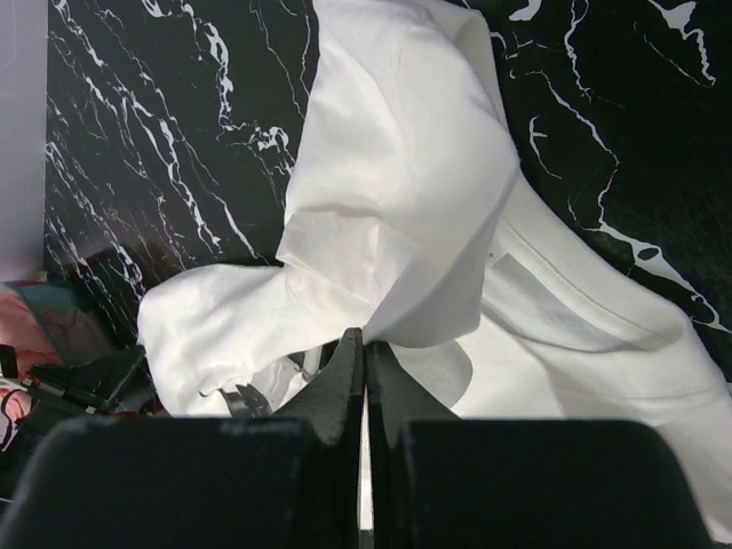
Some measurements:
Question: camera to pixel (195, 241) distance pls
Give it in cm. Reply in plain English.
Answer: Pixel (195, 241) lies at roughly 40.1 cm from the camera.

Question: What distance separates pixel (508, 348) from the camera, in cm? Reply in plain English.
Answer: Pixel (508, 348) has a depth from the camera of 22.6 cm.

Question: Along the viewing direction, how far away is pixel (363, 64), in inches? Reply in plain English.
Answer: Pixel (363, 64) appears at a camera distance of 8.0 in.

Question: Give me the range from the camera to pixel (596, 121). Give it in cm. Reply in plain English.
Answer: Measured from the camera, pixel (596, 121) is 16.9 cm away.

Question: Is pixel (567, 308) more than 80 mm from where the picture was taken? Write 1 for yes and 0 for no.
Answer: 1

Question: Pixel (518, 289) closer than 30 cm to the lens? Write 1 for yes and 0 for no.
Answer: 1

